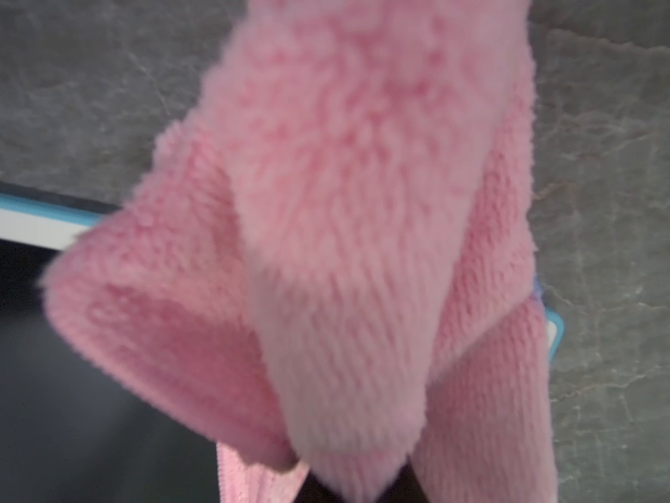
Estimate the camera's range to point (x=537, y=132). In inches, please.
The camera is 2.9 inches from point (x=537, y=132).
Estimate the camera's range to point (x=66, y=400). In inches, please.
The camera is 3.9 inches from point (x=66, y=400).
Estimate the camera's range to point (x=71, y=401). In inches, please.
The camera is 3.9 inches from point (x=71, y=401).
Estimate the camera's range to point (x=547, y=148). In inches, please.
The camera is 2.9 inches from point (x=547, y=148).
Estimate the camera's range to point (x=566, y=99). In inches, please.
The camera is 2.8 inches from point (x=566, y=99).
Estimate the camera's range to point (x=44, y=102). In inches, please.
The camera is 3.1 inches from point (x=44, y=102).
